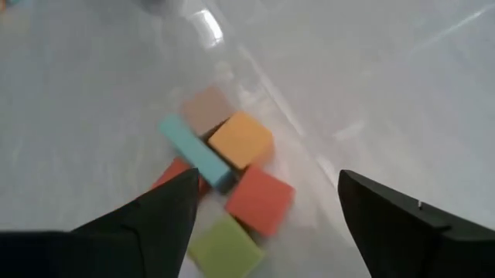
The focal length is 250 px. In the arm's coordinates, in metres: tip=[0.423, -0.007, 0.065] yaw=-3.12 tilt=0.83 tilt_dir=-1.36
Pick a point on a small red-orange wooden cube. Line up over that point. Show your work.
Small red-orange wooden cube: pixel (260, 200)
Going straight down, the gripper lands at: (280, 200)
Offset right in the picture: about -0.011 m
Offset up in the picture: about 0.000 m
Picture right, in the arm's axes = (cos(yaw), sin(yaw)) = (cos(-3.12), sin(-3.12)) = (-1.000, -0.022)
Picture up, in the arm's axes = (-sin(yaw), cos(yaw)) = (0.022, -1.000)
Move = offset right * picture right + offset up * picture up = -0.011 * (-1.000, -0.022) + 0.000 * (0.022, -1.000) = (0.011, 0.000) m
New position = tip + move = (0.423, -0.007) + (0.011, 0.000) = (0.434, -0.007) m
Length of the move = sqrt(0.011^2 + 0.000^2) = 0.011 m
Already lined up (within 0.02 m)? 0.011 < 0.02, so yes
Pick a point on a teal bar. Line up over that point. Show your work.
Teal bar: pixel (198, 154)
Going straight down, the gripper lands at: (280, 200)
Offset right in the picture: about -0.049 m
Offset up in the picture: about 0.029 m
Picture right, in the arm's axes = (cos(yaw), sin(yaw)) = (cos(-3.12), sin(-3.12)) = (-1.000, -0.022)
Picture up, in the arm's axes = (-sin(yaw), cos(yaw)) = (0.022, -1.000)
Move = offset right * picture right + offset up * picture up = -0.049 * (-1.000, -0.022) + 0.029 * (0.022, -1.000) = (0.050, -0.028) m
New position = tip + move = (0.423, -0.007) + (0.050, -0.028) = (0.473, -0.035) m
Length of the move = sqrt(0.050^2 + (-0.028)^2) = 0.057 m
Already lined up (within 0.02 m)? 0.057 >= 0.02, so no
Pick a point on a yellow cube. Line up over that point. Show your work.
Yellow cube: pixel (241, 140)
Going straight down, the gripper lands at: (280, 200)
Offset right in the picture: about -0.020 m
Offset up in the picture: about 0.035 m
Picture right, in the arm's axes = (cos(yaw), sin(yaw)) = (cos(-3.12), sin(-3.12)) = (-1.000, -0.022)
Picture up, in the arm's axes = (-sin(yaw), cos(yaw)) = (0.022, -1.000)
Move = offset right * picture right + offset up * picture up = -0.020 * (-1.000, -0.022) + 0.035 * (0.022, -1.000) = (0.021, -0.035) m
New position = tip + move = (0.423, -0.007) + (0.021, -0.035) = (0.444, -0.042) m
Length of the move = sqrt(0.021^2 + (-0.035)^2) = 0.041 m
Already lined up (within 0.02 m)? 0.041 >= 0.02, so no
